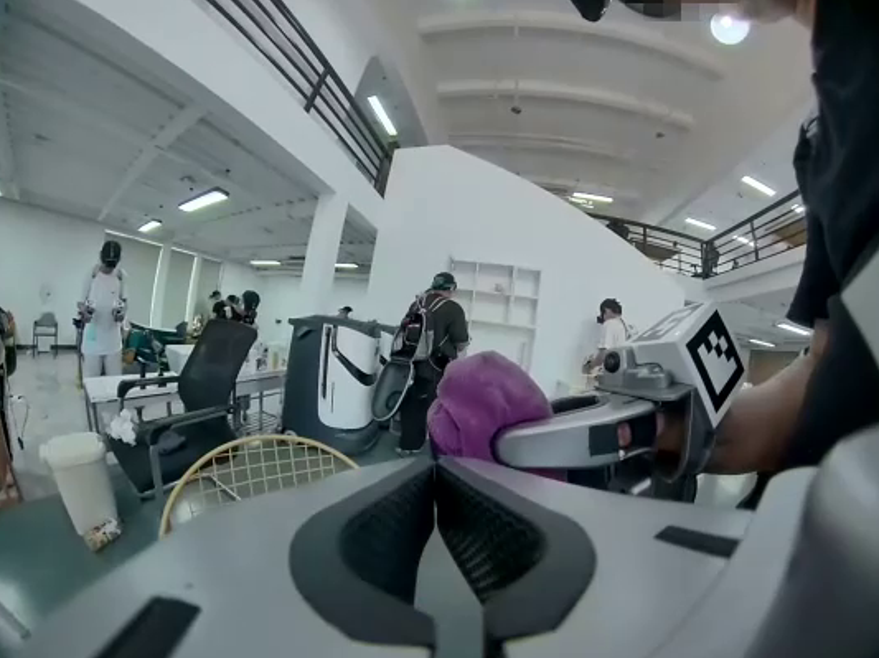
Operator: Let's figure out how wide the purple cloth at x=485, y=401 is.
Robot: 2.1 inches.
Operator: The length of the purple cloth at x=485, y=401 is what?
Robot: 3.1 inches.
